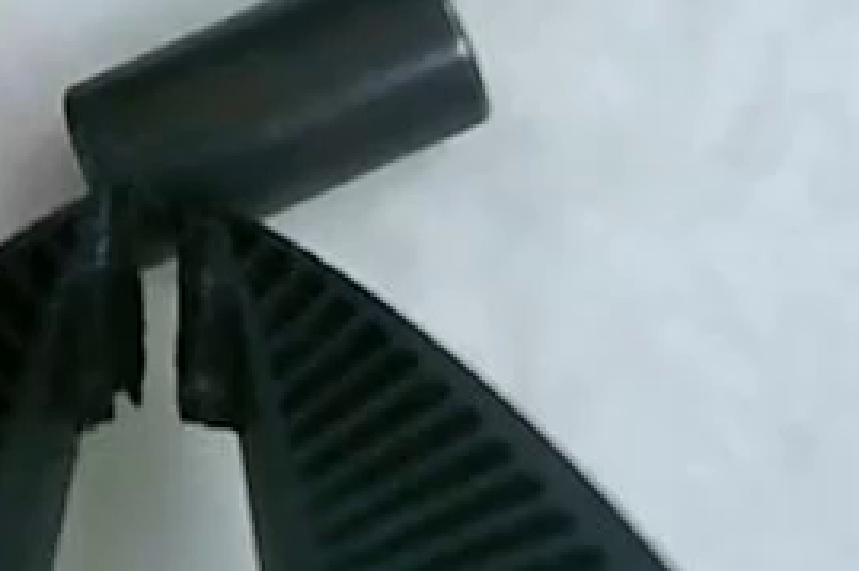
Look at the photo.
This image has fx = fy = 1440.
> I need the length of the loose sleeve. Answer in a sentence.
The real-world length of the loose sleeve comes to approximately 3.4 centimetres.
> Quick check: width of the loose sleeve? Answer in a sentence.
The real width of the loose sleeve is roughly 1.7 centimetres.
